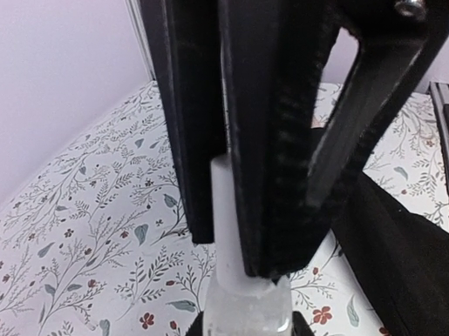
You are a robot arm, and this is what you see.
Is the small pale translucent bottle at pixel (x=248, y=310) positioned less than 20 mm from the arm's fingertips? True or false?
false
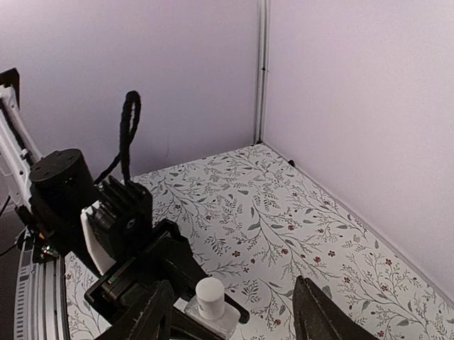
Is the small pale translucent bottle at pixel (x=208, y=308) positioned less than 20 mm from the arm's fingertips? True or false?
false
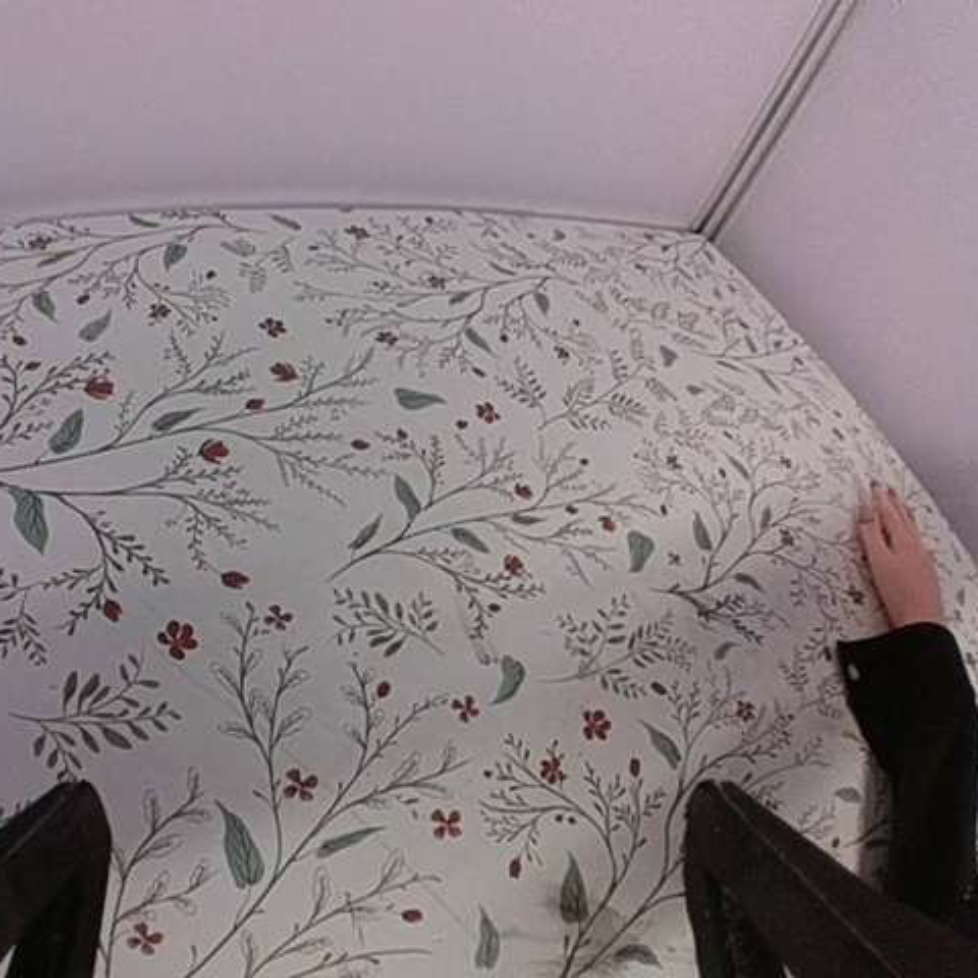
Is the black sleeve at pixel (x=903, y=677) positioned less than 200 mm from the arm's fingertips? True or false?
false
